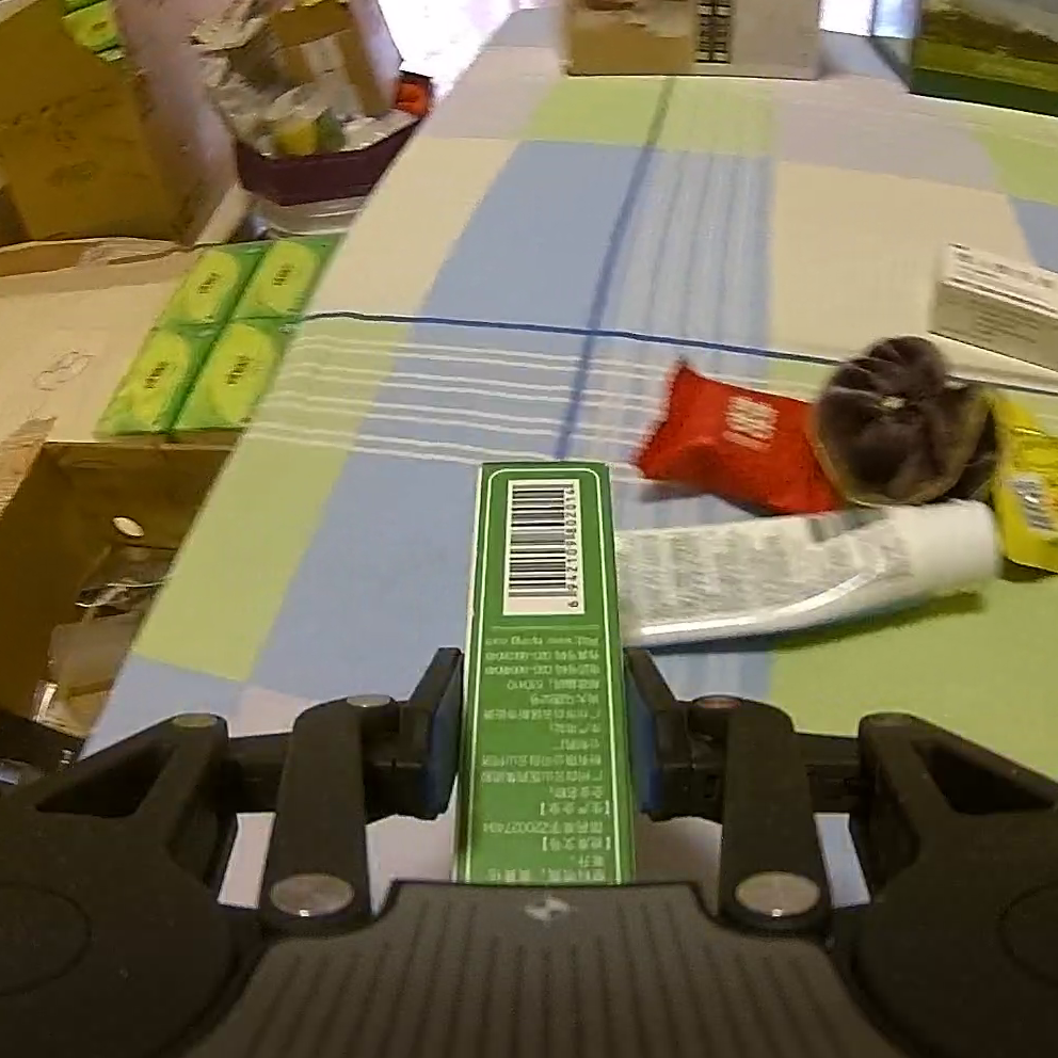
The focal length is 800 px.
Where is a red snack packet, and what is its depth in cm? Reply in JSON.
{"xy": [731, 443], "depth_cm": 24.7}
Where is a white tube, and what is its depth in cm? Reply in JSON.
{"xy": [755, 577], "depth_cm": 22.6}
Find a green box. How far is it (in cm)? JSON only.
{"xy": [547, 784], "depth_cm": 12.9}
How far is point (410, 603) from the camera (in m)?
0.239
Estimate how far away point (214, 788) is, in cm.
8.3
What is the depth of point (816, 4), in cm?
45.7
